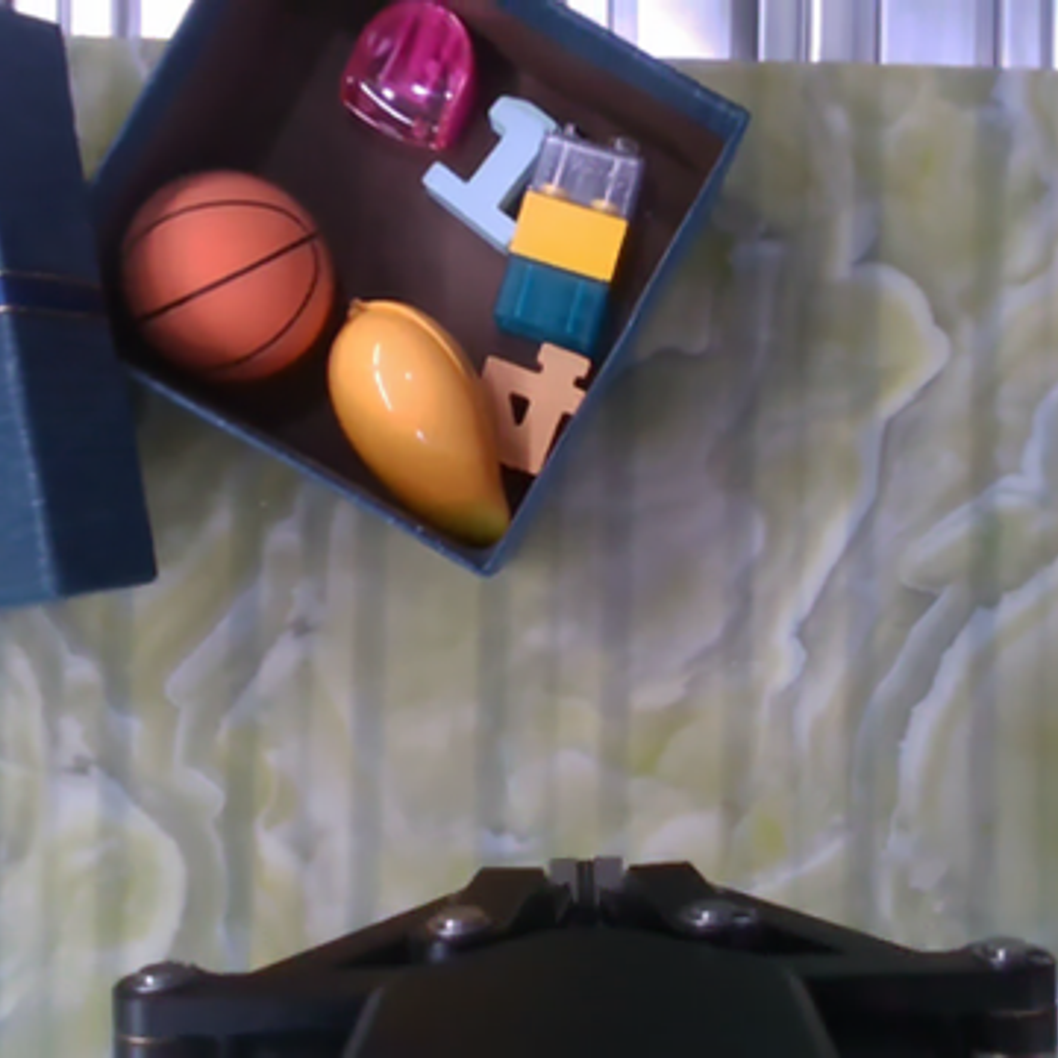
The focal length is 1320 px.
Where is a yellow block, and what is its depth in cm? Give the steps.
Location: (565, 236)
Opposite edges: (519, 221), (618, 251)
Apparent size = √((618 − 519)² + (251 − 221)²) = 103 px
True size ≈ 3.1 cm
Depth = focal length × true size ÷ apparent size = 1320 × 3.1 ÷ 103 = 39.7 cm
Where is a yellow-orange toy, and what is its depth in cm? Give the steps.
Location: (404, 380)
Opposite edges: (361, 460), (482, 388)
Apparent size = √((482 − 361)² + (460 − 388)²) = 141 px
True size ≈ 4.3 cm
Depth = focal length × true size ÷ apparent size = 1320 × 4.3 ÷ 141 = 40.3 cm
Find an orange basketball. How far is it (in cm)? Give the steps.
Location: (227, 251)
Opposite edges: (124, 276), (333, 276)
Apparent size = 333 − 124 = 209 px
True size ≈ 5.7 cm
Depth = focal length × true size ÷ apparent size = 1320 × 5.7 ÷ 209 = 36.0 cm
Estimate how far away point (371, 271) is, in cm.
42.8
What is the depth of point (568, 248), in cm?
40.1
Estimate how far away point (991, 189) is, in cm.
43.6
